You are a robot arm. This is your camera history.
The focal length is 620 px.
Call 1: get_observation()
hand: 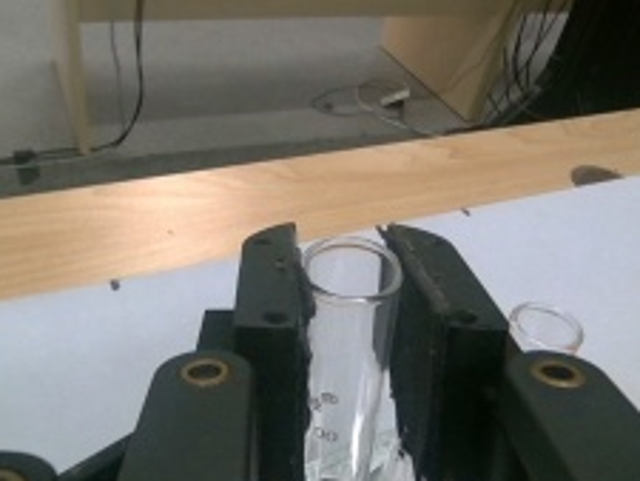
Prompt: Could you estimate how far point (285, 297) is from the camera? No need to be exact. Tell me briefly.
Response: The camera is 86 mm from point (285, 297).

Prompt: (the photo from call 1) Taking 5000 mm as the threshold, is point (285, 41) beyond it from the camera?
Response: No.

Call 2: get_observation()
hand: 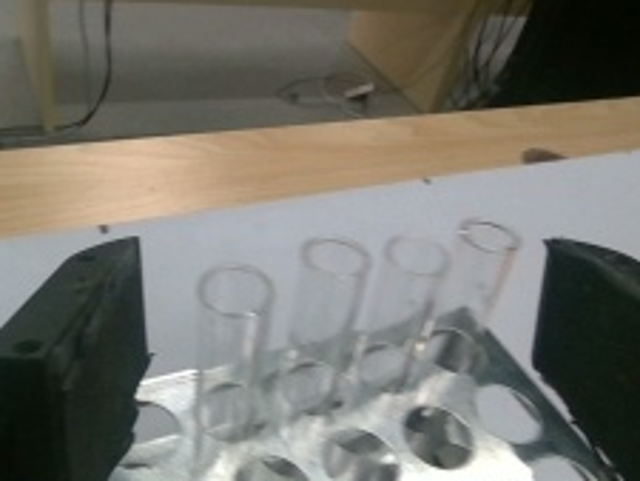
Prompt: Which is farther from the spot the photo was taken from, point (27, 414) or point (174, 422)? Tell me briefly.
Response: Point (174, 422), it's more distant.

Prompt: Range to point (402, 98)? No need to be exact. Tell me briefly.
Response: It's about 2066 mm away.

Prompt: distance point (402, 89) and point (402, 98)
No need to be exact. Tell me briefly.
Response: It's about 38 mm.

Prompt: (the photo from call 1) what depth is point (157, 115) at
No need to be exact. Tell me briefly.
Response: 1712 mm from the camera.

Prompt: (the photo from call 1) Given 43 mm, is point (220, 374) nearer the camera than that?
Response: No.

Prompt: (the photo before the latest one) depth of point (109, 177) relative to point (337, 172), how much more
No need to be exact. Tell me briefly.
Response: Around 1044 mm deeper.

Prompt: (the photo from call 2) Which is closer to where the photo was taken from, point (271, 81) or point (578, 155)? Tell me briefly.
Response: Going with point (578, 155).

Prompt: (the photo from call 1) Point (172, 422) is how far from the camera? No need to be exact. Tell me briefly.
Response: Roughly 63 mm from the viewpoint.

